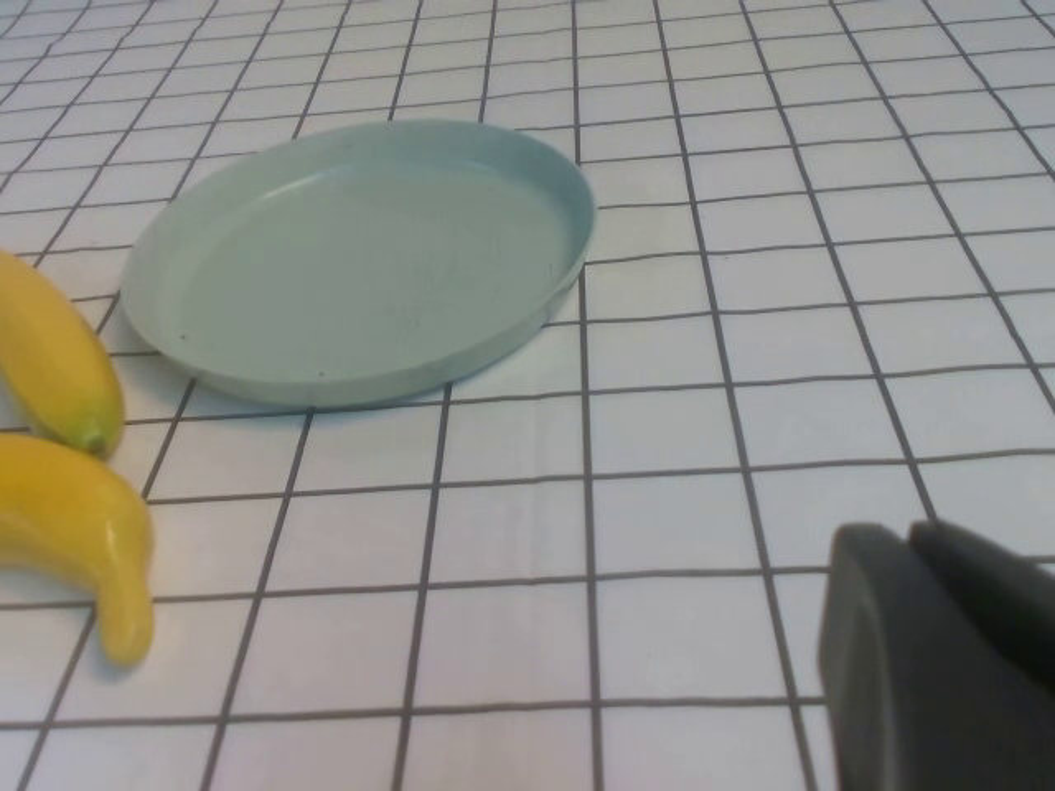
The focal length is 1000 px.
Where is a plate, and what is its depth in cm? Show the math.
Location: (356, 264)
Edges: (128, 318), (594, 212)
Apparent span = √((594 − 128)² + (318 − 212)²) = 478 px
Physical span ≈ 17.6 cm
Depth = focal length × physical span ÷ apparent span = 1000 × 17.6 ÷ 478 = 36.8 cm
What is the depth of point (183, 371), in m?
0.346
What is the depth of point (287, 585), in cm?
28.5
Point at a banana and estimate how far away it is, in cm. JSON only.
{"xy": [56, 366], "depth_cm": 32.5}
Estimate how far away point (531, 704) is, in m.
0.247
